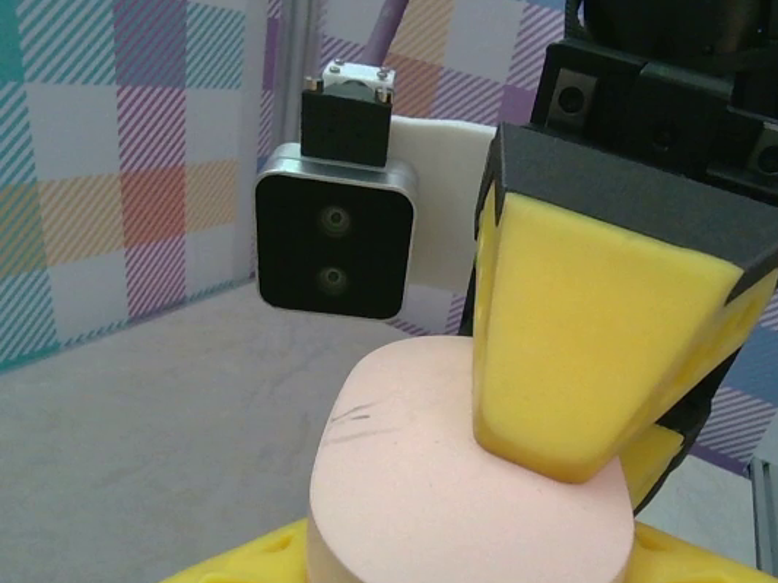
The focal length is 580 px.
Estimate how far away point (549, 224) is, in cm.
7.7
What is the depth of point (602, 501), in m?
0.068
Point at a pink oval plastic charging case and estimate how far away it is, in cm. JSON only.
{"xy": [464, 569], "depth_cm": 5.6}
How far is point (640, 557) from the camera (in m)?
0.071
